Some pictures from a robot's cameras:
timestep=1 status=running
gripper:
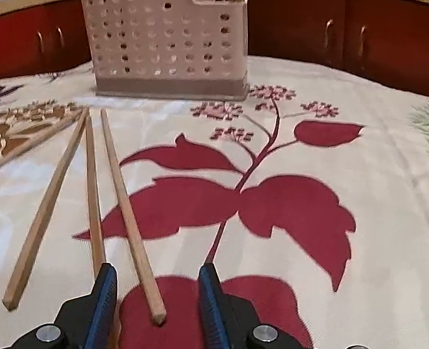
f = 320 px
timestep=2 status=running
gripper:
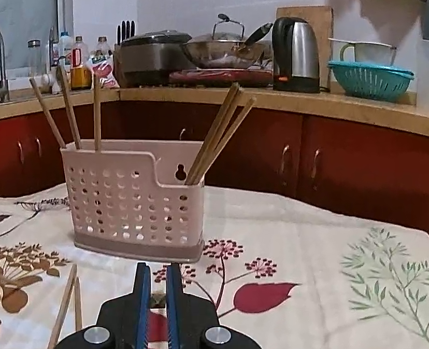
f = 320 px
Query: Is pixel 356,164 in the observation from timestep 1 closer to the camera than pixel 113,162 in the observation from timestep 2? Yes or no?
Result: yes
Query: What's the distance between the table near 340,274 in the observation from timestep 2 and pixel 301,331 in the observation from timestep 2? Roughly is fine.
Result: around 123 millimetres
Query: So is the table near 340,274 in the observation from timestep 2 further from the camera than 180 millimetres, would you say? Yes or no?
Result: yes
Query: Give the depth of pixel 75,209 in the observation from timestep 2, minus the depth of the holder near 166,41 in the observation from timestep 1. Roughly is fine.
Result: 96 millimetres
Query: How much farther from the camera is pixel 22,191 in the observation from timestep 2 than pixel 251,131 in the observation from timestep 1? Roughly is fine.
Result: 617 millimetres
